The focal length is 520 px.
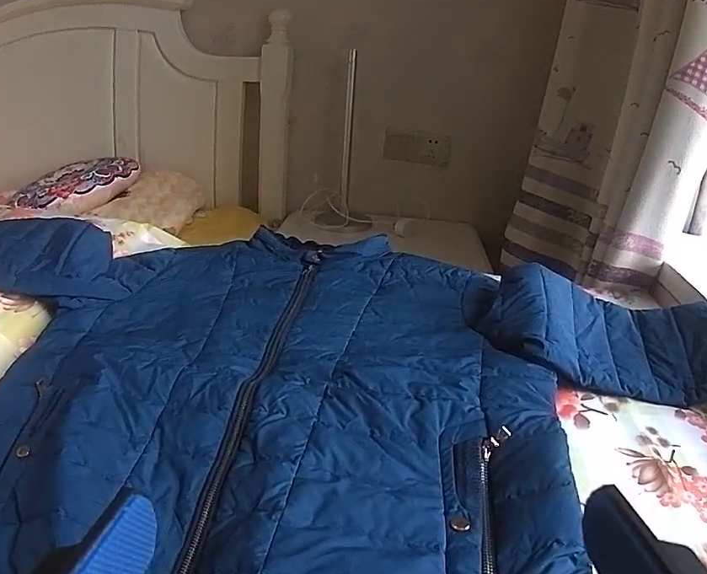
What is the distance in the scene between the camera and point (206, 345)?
0.482 metres

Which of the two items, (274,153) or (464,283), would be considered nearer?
(464,283)

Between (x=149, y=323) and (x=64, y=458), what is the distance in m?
0.242

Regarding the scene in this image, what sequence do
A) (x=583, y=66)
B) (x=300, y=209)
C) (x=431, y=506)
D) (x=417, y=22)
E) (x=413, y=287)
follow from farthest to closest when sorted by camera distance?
1. (x=300, y=209)
2. (x=417, y=22)
3. (x=583, y=66)
4. (x=413, y=287)
5. (x=431, y=506)

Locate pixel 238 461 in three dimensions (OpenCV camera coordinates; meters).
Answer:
(-0.080, 0.118, 0.337)

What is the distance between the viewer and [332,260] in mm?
667

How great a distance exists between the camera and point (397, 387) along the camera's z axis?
1.393 feet

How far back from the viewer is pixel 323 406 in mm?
396

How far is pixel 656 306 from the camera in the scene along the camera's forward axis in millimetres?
691

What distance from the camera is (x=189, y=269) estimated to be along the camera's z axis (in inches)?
25.18

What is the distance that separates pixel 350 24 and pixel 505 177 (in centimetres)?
58.0

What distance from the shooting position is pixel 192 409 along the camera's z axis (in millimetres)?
386

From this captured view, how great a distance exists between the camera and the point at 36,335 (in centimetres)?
50.3

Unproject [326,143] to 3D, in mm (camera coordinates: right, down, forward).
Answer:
(-73, -385, 1359)

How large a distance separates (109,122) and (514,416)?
1.380 meters

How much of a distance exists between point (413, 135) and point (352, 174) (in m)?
0.195

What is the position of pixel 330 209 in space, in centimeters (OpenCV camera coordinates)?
(-6.2, -21.3, 141.6)

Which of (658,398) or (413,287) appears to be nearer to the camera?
(658,398)

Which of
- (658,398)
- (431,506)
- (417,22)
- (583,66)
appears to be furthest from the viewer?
(417,22)

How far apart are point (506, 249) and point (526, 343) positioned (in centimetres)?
71.6

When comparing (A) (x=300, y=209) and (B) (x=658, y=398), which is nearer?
(B) (x=658, y=398)

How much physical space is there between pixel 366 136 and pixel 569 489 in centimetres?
116.9

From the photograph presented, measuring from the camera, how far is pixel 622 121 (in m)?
0.808
